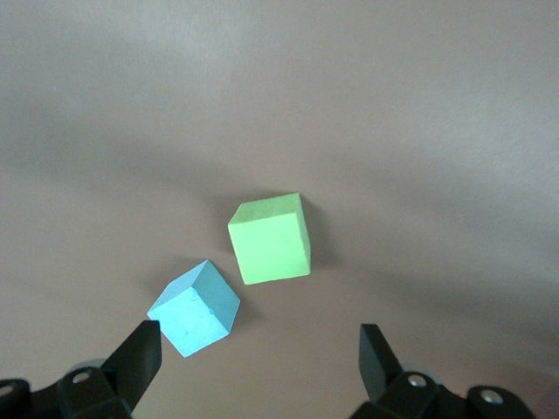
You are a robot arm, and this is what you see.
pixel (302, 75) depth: 0.31 m
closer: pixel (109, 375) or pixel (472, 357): Pixel (109, 375)
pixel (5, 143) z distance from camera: 0.35 m
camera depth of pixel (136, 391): 0.13 m
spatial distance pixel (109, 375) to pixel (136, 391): 0.02 m
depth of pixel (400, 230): 0.34 m
